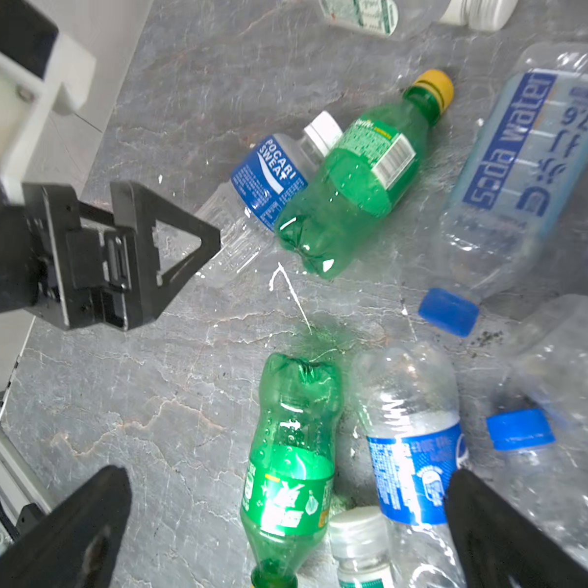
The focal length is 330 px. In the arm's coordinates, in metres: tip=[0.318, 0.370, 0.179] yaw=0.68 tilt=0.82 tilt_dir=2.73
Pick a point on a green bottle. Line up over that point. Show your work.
Green bottle: pixel (331, 217)
Where the gripper would land: (368, 428)
Offset right in the picture ≈ -0.014 m
Offset up in the picture ≈ 0.124 m
Picture right, in the arm's axes = (cos(yaw), sin(yaw)) = (cos(0.68), sin(0.68)) = (0.778, 0.629)
Picture up, in the arm's axes = (-sin(yaw), cos(yaw)) = (-0.629, 0.778)
Move = offset right · picture right + offset up · picture up = -0.014 · (0.778, 0.629) + 0.124 · (-0.629, 0.778) = (-0.089, 0.088) m
Target = tip + move = (0.318, 0.370) + (-0.089, 0.088) = (0.229, 0.458) m
Distance to move = √((-0.089)² + 0.088²) = 0.125 m
Lined up before the move (within 0.02 m)? 0.125 ≥ 0.02, so no
